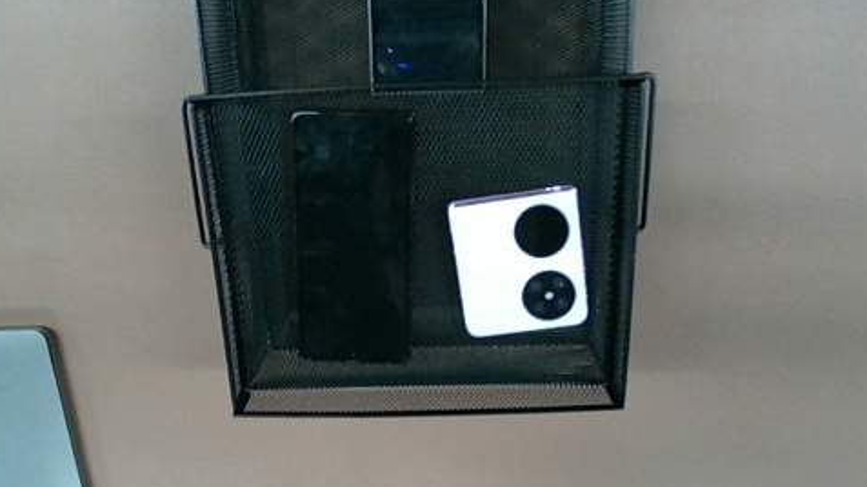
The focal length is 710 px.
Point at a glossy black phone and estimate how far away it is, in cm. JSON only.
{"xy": [353, 153], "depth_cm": 41.1}
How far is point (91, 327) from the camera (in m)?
0.606
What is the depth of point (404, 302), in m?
0.444
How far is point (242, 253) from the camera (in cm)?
46.1
